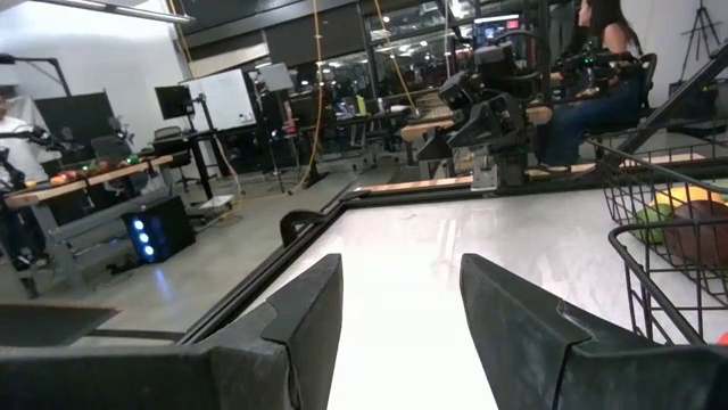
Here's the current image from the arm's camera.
Is the surface at (605, 287) or the surface at (164, 230) the nearer one?

The surface at (605, 287).

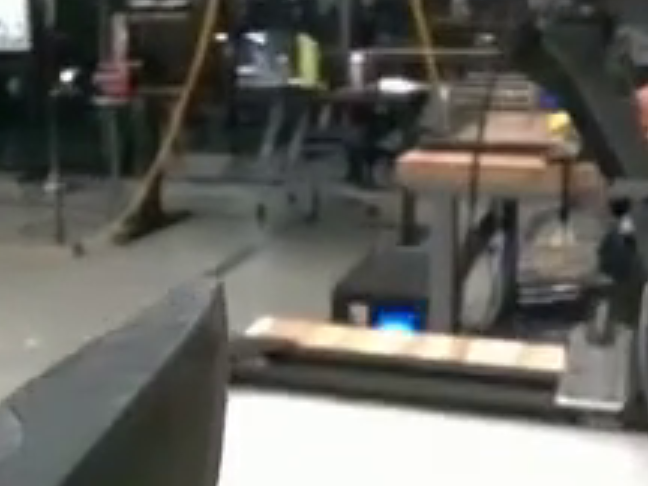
Is the surface at (376, 268) or the surface at (313, 190) the nearer one?

The surface at (376, 268).

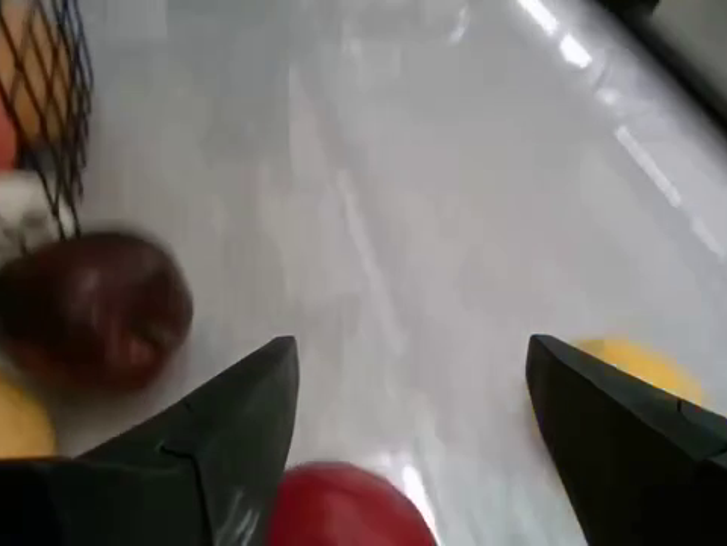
Is the surface at (680, 87) or the surface at (368, 294) the nearer one?

The surface at (368, 294).

